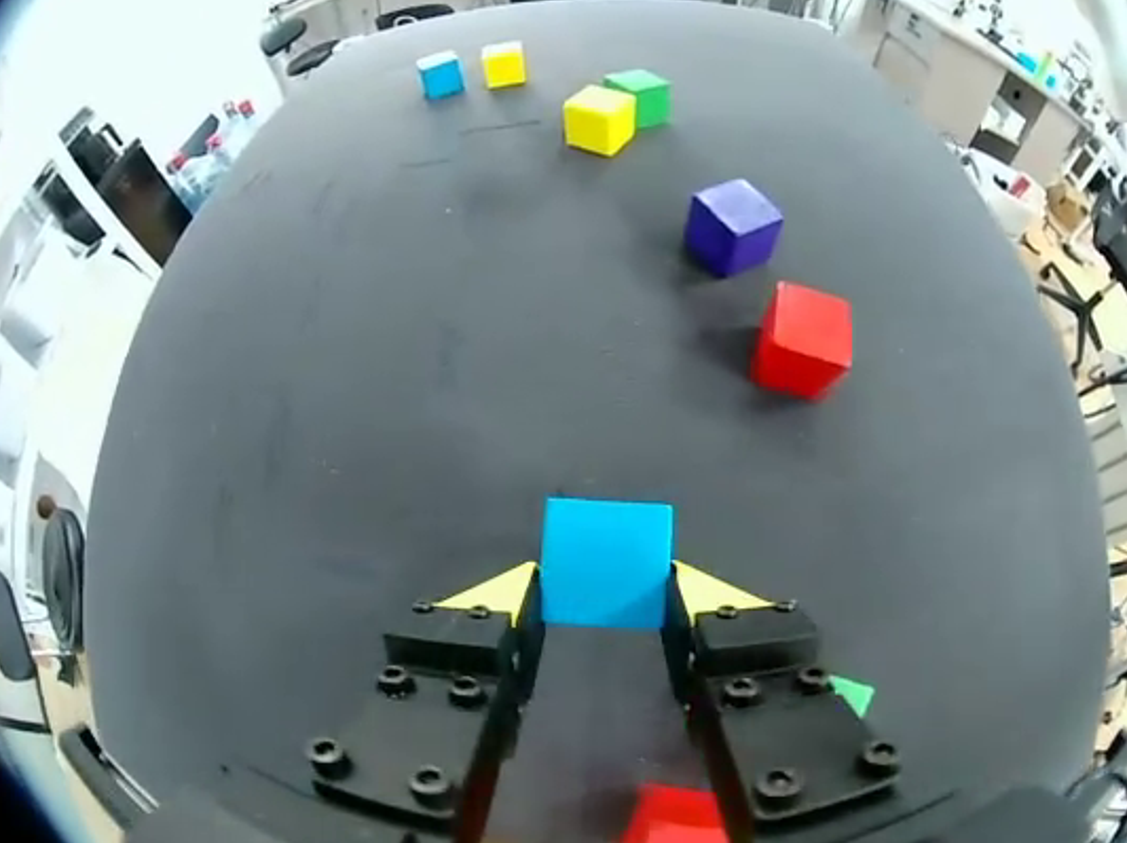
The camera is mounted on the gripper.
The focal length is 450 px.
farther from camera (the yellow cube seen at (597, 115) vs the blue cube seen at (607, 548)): yellow cube
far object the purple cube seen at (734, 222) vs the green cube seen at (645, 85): green cube
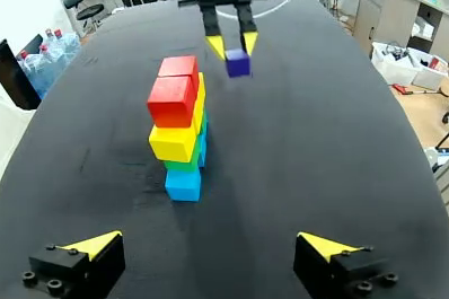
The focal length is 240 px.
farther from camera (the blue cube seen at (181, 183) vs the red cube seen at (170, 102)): blue cube
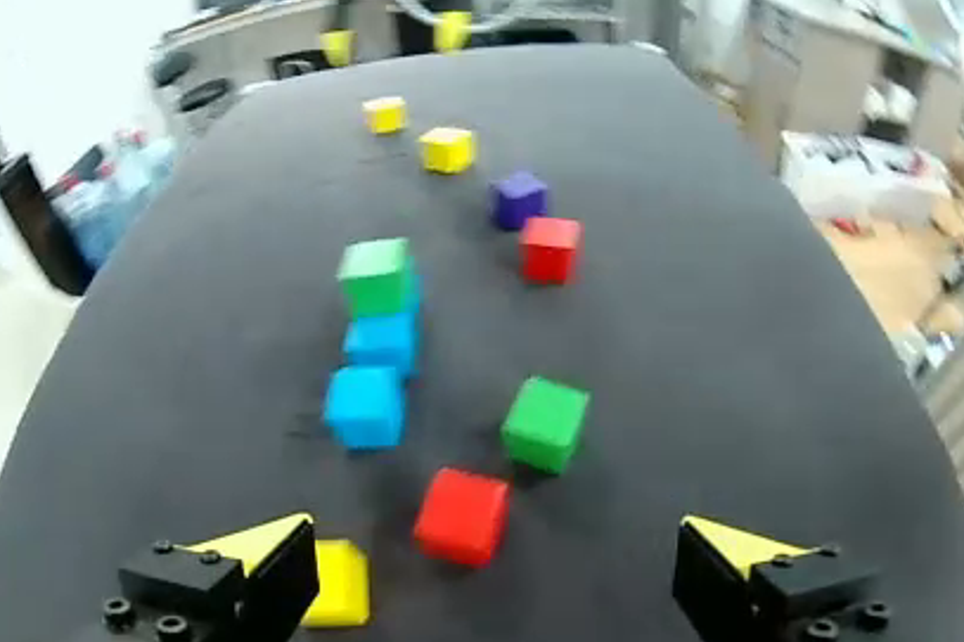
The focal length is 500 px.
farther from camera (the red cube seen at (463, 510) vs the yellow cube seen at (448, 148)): yellow cube
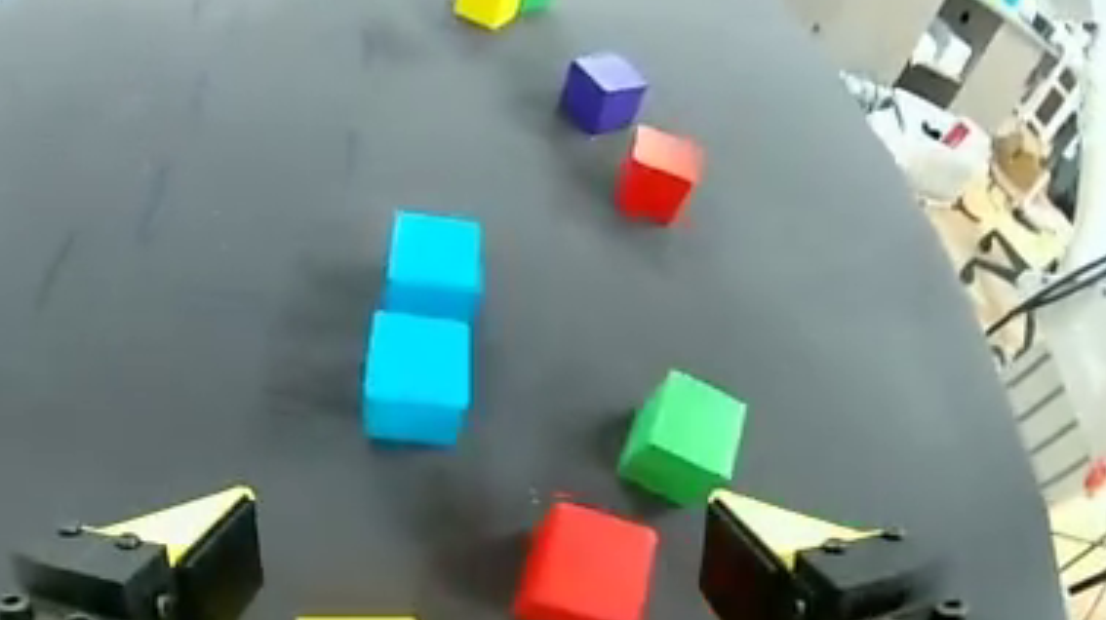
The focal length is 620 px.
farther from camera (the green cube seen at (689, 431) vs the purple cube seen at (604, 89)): purple cube
